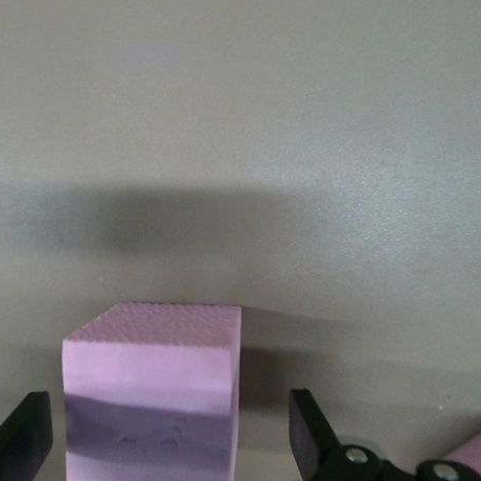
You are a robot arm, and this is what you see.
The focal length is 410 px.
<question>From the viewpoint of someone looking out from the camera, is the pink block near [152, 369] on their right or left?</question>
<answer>left</answer>
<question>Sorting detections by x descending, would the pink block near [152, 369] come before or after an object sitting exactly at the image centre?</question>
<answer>after</answer>
